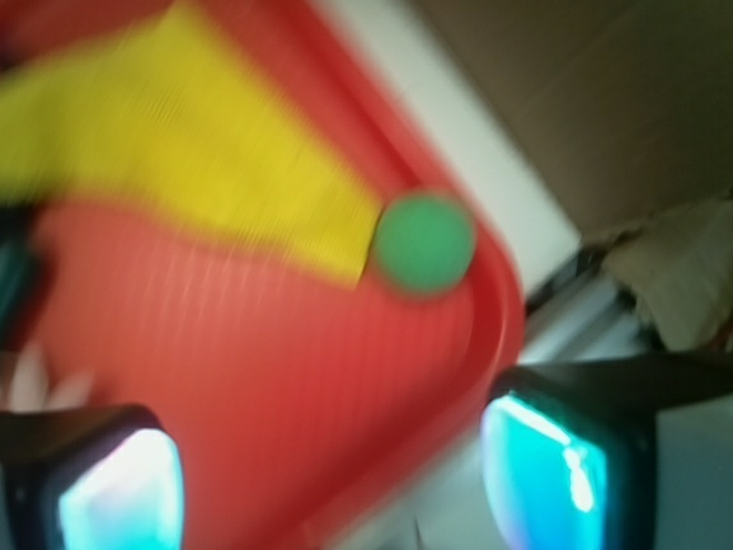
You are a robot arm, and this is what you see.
How far does the camera sit from pixel (x=543, y=85) in inches? Answer: around 7.3 in
pixel (x=108, y=169) or pixel (x=690, y=156) nearer to camera Answer: pixel (x=690, y=156)
What distance is pixel (x=694, y=311) from the camera at in inches? Answer: around 7.8 in
Work out how far pixel (x=543, y=85) is from pixel (x=275, y=393). [inches] Answer: around 7.3 in
